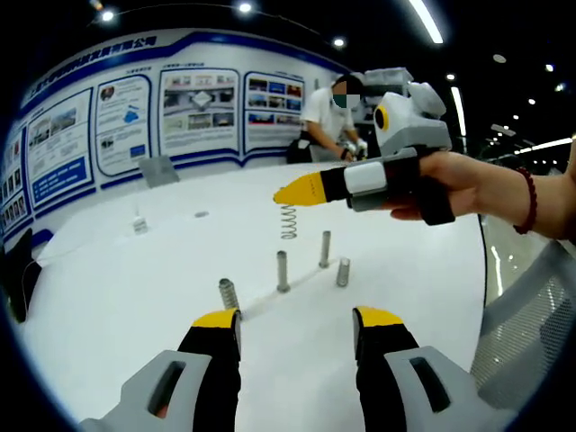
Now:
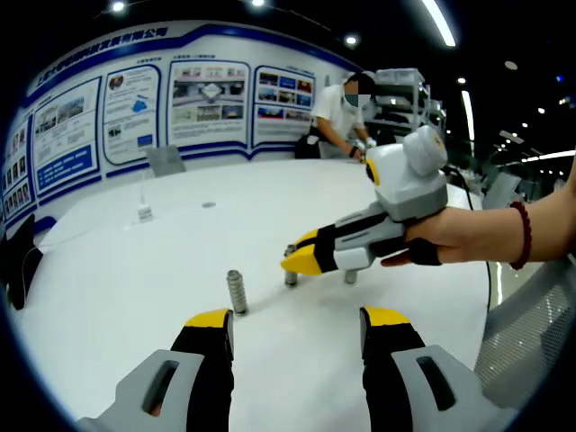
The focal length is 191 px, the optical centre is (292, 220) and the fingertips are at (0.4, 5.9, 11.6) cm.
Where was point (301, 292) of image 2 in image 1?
[293, 297]
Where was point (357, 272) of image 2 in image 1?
[348, 274]
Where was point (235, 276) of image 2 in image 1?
[226, 284]
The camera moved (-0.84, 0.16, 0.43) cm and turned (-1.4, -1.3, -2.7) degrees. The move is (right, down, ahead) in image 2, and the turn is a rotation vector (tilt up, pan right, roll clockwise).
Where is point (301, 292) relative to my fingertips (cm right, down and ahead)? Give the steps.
Match in image 1: (293, 297)
Lens distortion: small
With the camera's turn undone = (293, 297) rotated by (1.4, 1.3, 2.7) degrees = (294, 292)
Parallax in x = 294 - 301 = -7 px, too small to triangulate
Depth by eye: about 22.3 cm
Right of the camera: about 1.0 cm
Down from the camera: about 8.9 cm
Offset = (right, down, depth) - fingertips = (1.0, 8.9, 22.3) - (0.4, 5.9, 11.6) = (0.6, 3.0, 10.7) cm
Is that point where the fingertips would close? no
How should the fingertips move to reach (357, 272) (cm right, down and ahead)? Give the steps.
Match in image 1: (348, 274)
Lens distortion: small
With the camera's turn undone = (348, 274) rotated by (1.4, 1.3, 2.7) degrees = (350, 272)
Parallax in x = 350 - 357 = -7 px, too small to triangulate
Depth by eye: about 24.5 cm
Right of the camera: about 8.8 cm
Down from the camera: about 7.1 cm
Offset = (right, down, depth) - fingertips = (8.8, 7.1, 24.5) - (0.4, 5.9, 11.6) = (8.4, 1.2, 12.9) cm
Is that point where the fingertips would close? no
